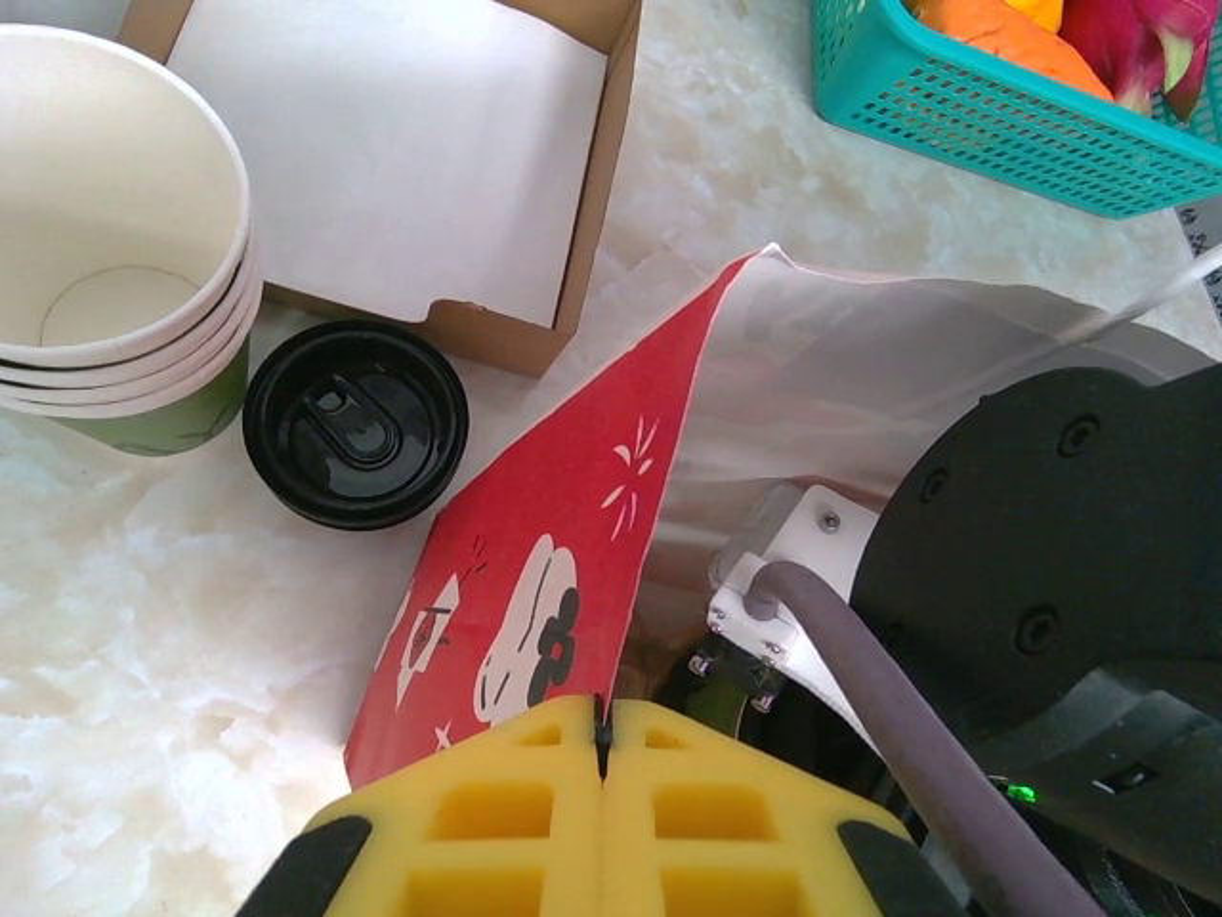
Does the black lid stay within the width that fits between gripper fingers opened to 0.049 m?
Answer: no
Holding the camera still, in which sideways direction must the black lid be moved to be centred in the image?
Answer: right
